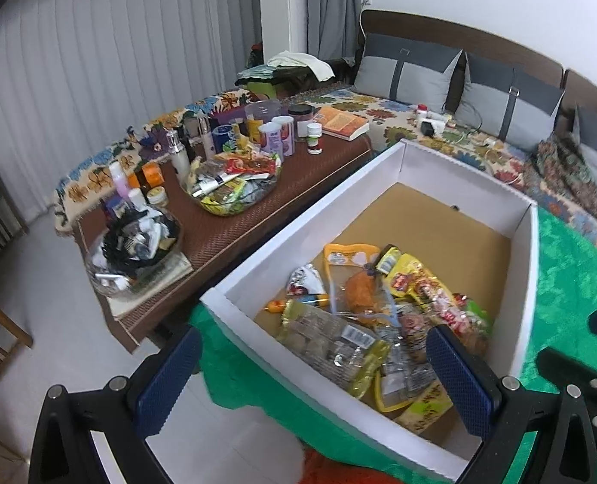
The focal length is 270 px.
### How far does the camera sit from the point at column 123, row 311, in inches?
17.1 inches

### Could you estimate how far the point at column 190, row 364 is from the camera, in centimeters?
9.3 centimeters

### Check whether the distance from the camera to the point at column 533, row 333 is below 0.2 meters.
no

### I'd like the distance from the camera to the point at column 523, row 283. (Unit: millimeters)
260 millimeters

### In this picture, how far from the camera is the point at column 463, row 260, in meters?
0.395 meters

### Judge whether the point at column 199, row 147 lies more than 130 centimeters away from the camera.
no

